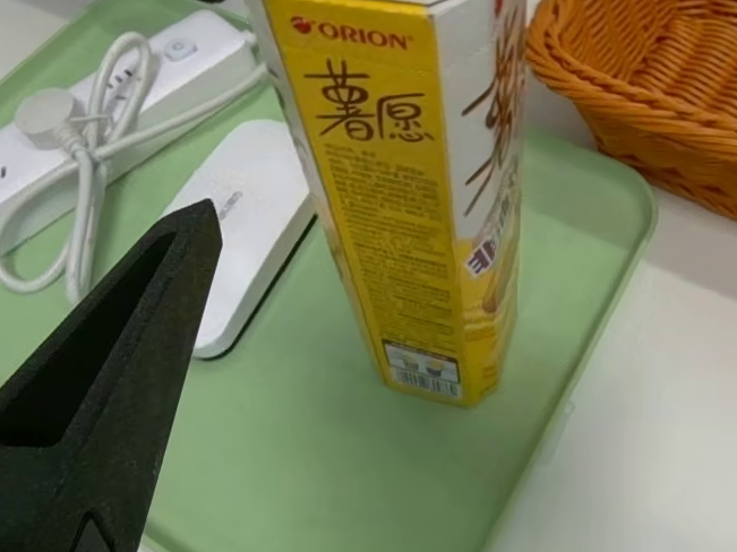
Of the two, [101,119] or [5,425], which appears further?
[101,119]

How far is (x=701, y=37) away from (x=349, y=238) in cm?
30.6

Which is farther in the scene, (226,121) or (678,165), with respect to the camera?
(226,121)

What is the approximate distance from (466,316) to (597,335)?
10.6 cm

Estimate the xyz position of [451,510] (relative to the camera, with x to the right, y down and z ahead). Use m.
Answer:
(0.035, 0.097, 0.304)

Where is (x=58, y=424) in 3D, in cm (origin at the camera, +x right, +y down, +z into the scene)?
(-3.4, 1.7, 8.6)

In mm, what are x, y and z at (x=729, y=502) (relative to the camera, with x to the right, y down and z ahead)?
(148, 93, 291)

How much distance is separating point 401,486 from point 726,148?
0.193 metres

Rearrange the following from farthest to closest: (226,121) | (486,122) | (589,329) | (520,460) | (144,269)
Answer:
(226,121) > (589,329) > (520,460) > (486,122) > (144,269)

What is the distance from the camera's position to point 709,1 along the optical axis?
0.418m

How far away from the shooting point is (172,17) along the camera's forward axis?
1.603ft

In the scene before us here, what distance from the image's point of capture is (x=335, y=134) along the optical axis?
7.33 inches

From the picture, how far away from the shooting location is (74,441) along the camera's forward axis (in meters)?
0.076

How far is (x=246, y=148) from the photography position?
384 millimetres

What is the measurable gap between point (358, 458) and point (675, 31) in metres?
0.311

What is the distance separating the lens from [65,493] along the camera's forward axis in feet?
0.236

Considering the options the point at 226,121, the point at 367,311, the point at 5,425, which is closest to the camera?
the point at 5,425

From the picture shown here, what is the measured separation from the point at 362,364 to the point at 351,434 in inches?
1.32

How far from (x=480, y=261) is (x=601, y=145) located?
0.187 m

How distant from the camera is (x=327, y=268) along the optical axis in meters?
0.372

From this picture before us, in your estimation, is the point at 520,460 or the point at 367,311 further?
the point at 520,460

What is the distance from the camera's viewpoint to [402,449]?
319mm

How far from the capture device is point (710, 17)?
423mm
